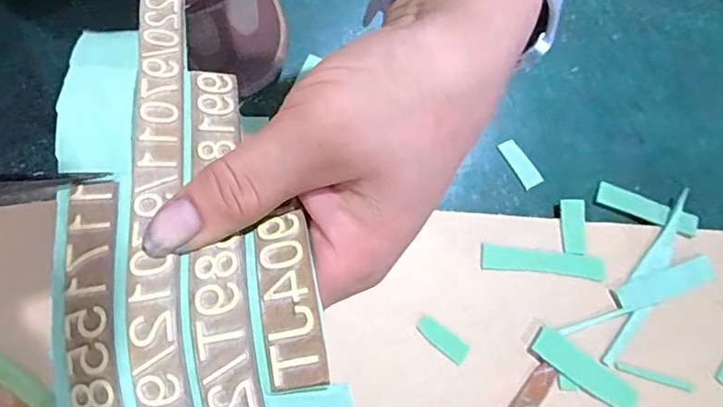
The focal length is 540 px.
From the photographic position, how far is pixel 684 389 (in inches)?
19.55

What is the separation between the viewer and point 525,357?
483 mm

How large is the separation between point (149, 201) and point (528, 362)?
40.4 cm

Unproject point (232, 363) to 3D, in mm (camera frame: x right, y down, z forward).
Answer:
(-35, 42, 140)

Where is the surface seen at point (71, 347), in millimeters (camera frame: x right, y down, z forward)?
(-81, 40, 141)

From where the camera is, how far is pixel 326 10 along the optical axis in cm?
52.3

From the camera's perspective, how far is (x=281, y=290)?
14.4 centimetres

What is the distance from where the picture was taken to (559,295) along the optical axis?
496 millimetres

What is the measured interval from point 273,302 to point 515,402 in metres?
0.388

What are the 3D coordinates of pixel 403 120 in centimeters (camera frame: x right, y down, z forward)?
(1.0, -2.2, 14.7)

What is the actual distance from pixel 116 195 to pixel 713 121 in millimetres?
577

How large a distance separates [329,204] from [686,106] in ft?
1.722

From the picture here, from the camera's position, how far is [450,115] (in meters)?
0.152

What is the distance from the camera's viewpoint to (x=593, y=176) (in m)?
0.525

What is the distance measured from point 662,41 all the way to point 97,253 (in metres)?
0.588

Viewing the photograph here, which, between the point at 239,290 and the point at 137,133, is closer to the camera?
the point at 239,290

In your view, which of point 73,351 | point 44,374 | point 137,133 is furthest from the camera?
point 44,374

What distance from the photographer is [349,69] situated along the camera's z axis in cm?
14.8

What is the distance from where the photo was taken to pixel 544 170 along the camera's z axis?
0.522m

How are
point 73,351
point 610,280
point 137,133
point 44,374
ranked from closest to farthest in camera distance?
point 73,351 < point 137,133 < point 44,374 < point 610,280

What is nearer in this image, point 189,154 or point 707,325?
point 189,154

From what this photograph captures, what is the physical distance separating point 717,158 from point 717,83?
75 millimetres

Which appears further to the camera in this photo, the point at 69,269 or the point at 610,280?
the point at 610,280
